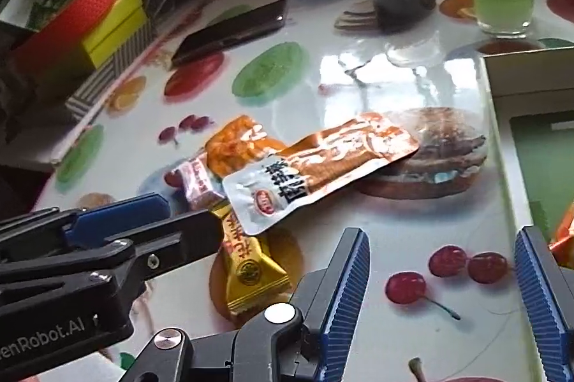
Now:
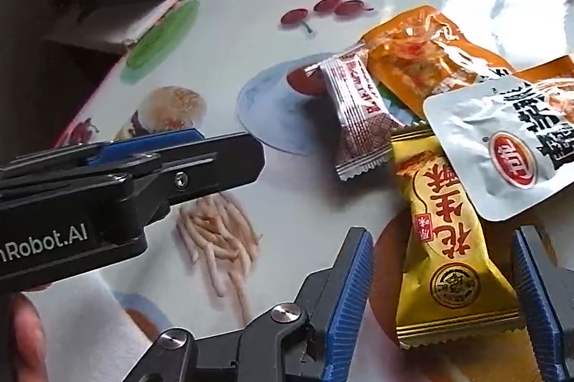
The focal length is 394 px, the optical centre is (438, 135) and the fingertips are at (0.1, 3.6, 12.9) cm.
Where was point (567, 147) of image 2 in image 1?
[296, 190]
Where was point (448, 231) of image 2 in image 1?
[239, 245]
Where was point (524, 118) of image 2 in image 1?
[274, 178]
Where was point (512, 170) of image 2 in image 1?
[263, 208]
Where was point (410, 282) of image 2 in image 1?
[229, 277]
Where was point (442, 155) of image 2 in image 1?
[230, 207]
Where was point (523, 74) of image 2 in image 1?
[284, 152]
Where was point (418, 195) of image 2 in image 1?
[225, 232]
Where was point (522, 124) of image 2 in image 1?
[271, 182]
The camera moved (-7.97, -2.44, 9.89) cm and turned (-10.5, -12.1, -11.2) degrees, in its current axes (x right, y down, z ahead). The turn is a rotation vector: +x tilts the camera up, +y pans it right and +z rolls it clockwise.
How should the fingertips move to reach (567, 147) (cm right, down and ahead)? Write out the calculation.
In image 1: (296, 190)
Lens distortion: too large to triangulate
Estimated depth ≈ 13.1 cm
Right of the camera ≈ 4.5 cm
Down from the camera ≈ 0.4 cm
Offset = (right, down, depth) - fingertips = (4.5, 0.4, 13.1) - (0.1, 3.6, 12.9) = (4.4, -3.2, 0.2) cm
Would closing now pinch that exact spot? no
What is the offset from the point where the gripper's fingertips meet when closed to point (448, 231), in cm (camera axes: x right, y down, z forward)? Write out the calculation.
In image 1: (239, 245)
Lens distortion: too large to triangulate
Estimated depth ≈ 11.7 cm
Right of the camera = (x - centre x) · depth / focal length = (448 - 438) · 11.7 / 394 = 0.3 cm
Down from the camera = (y - centre y) · depth / focal length = (231 - 135) · 11.7 / 394 = 2.9 cm
Offset = (right, down, depth) - fingertips = (0.3, 2.9, 11.7) - (0.1, 3.6, 12.9) = (0.2, -0.7, -1.2) cm
Would closing now pinch that exact spot? maybe
